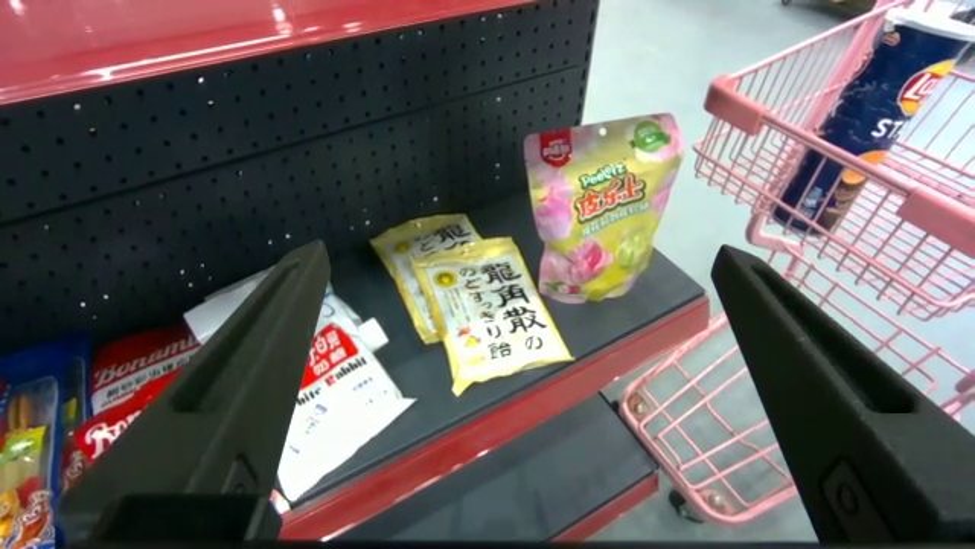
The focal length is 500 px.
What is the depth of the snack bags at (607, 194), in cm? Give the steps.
Actual size: about 20.0 cm
Edges: (599, 123), (620, 294)
Apparent size = sqrt((620 - 599)^2 + (294 - 123)^2) = 172 px
Distance from the camera = focal length * actual size / apparent size = 500 * 20.0 / 172 = 58.1 cm
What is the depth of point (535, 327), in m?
0.545
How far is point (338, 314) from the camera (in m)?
0.518
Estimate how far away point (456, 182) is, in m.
0.672
